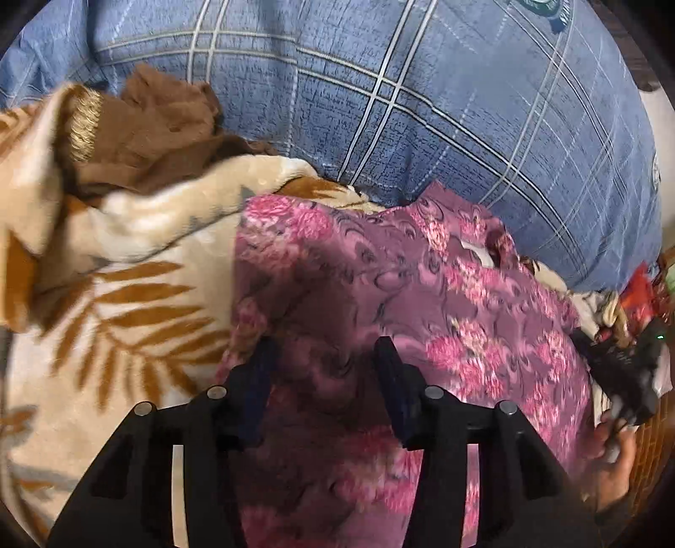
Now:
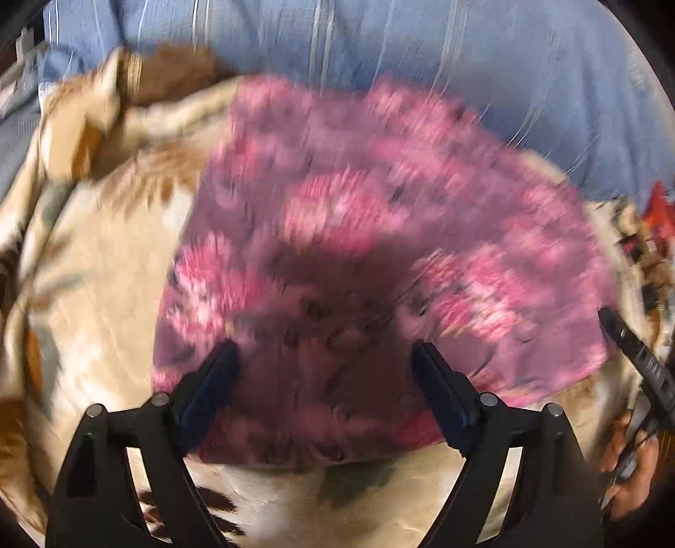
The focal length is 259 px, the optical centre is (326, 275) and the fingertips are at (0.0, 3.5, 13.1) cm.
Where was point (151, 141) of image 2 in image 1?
[111, 262]
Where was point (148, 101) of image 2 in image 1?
[104, 186]
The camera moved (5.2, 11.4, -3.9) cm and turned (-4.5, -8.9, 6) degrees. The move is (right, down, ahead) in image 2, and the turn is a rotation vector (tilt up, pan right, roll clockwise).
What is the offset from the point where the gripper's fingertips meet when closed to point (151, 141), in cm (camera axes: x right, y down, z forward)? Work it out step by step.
Match in image 1: (111, 262)
Lens distortion: too large to triangulate
Estimated depth ≈ 17.1 cm
Right of the camera ≈ -15.9 cm
Down from the camera ≈ -12.2 cm
Offset = (right, down, depth) − fingertips = (-15.9, -12.2, 17.1) − (0.0, 3.5, 13.1) = (-15.9, -15.7, 4.0) cm
Is that point where the fingertips would close? no
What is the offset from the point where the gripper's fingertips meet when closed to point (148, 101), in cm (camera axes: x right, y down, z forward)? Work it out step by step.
Match in image 1: (104, 186)
Lens distortion: too large to triangulate
Estimated depth ≈ 16.1 cm
Right of the camera ≈ -17.1 cm
Down from the camera ≈ -16.8 cm
Offset = (right, down, depth) − fingertips = (-17.1, -16.8, 16.1) − (0.0, 3.5, 13.1) = (-17.1, -20.3, 3.0) cm
Is that point where the fingertips would close? no
